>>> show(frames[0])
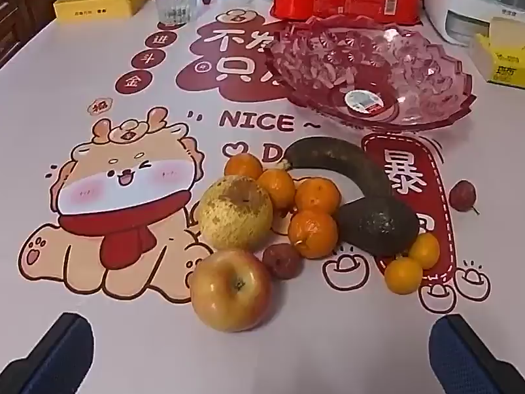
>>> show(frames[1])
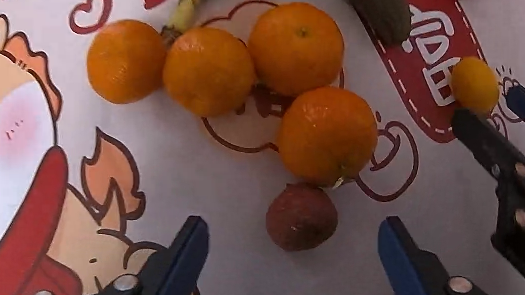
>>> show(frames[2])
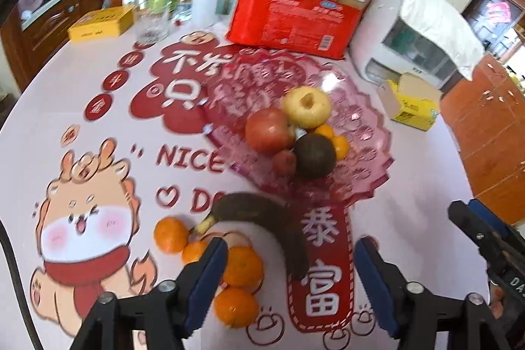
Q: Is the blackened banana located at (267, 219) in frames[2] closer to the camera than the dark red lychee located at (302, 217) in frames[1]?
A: Nope
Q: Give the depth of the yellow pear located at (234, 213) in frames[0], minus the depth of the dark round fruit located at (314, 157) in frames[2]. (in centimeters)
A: 6.8
